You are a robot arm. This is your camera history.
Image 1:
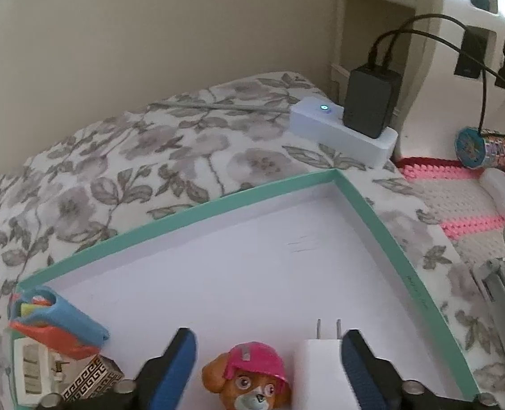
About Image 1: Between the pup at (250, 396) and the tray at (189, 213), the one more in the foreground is the pup.
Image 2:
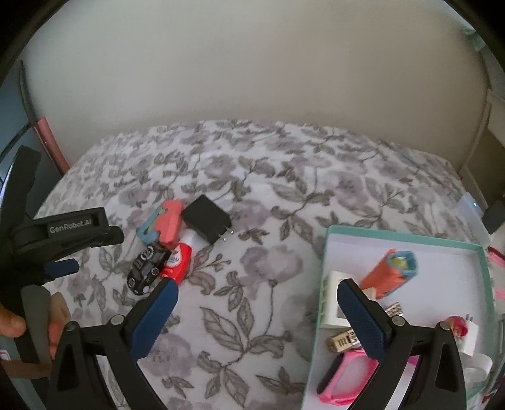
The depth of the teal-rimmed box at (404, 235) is 174mm.
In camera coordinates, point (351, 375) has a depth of 121mm.
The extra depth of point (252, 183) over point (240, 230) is 45mm.
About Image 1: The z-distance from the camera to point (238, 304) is 167mm.
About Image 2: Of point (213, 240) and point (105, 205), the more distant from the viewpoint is point (105, 205).
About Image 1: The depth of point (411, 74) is 236mm.
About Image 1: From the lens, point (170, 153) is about 286mm away.
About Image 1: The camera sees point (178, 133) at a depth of 311mm.
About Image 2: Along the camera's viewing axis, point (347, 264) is 190mm out.
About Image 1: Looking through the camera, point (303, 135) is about 288mm away.
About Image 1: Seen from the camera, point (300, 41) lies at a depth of 420mm.
